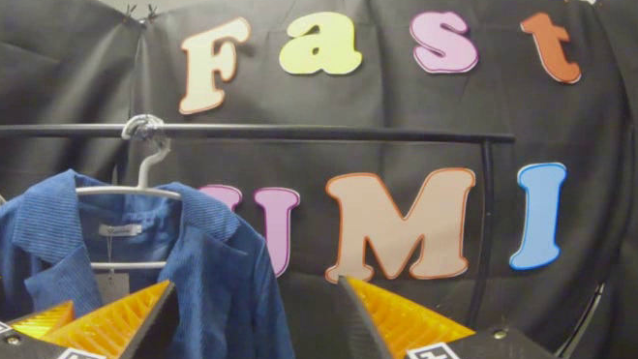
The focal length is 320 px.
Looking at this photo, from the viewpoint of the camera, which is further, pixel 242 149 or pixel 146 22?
pixel 146 22

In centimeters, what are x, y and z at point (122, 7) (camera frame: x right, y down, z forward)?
(-91.6, -95.7, 104.5)

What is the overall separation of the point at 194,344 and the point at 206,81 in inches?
34.44

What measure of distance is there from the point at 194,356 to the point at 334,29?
0.967 m

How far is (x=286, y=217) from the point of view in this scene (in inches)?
29.46

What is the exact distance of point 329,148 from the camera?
2.466 ft

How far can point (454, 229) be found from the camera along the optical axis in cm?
66.5

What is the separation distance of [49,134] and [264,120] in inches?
23.39

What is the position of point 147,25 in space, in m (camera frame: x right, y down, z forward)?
(-0.744, -0.793, 1.066)

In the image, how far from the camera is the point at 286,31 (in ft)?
2.902

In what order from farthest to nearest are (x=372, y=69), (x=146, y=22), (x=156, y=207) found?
(x=146, y=22) → (x=372, y=69) → (x=156, y=207)

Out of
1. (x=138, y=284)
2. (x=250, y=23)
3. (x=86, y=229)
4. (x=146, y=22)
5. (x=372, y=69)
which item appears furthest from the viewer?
(x=146, y=22)

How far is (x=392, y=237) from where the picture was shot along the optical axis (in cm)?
68.6

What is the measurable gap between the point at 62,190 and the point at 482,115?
33.90 inches

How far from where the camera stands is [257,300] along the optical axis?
43.3 centimetres

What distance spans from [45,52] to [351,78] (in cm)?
95.1

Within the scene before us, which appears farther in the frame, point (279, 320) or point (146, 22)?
point (146, 22)

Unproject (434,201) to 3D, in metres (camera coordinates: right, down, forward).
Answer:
(0.268, 0.061, 0.678)

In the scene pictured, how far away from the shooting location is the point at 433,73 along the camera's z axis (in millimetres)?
765

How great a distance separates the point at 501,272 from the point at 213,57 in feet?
3.665

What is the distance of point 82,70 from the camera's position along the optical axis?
738 mm

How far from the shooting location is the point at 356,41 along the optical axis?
0.825 meters
